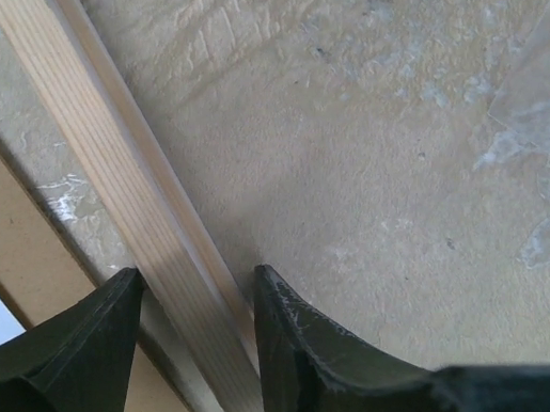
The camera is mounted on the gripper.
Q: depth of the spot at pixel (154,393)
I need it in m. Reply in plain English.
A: From where the picture was taken, the spot at pixel (154,393) is about 0.153 meters away.
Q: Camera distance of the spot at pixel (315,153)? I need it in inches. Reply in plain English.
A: Along the camera's viewing axis, the spot at pixel (315,153) is 5.8 inches out.
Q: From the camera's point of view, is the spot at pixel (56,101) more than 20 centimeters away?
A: No.
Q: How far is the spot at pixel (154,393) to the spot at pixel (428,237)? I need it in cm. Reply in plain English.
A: Measured in 3D, the distance from the spot at pixel (154,393) to the spot at pixel (428,237) is 10.6 centimeters.
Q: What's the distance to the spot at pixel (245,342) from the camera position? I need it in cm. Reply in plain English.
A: The range from the camera to the spot at pixel (245,342) is 14.4 centimeters.
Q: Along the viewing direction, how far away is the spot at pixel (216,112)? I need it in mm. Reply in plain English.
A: Along the camera's viewing axis, the spot at pixel (216,112) is 141 millimeters out.
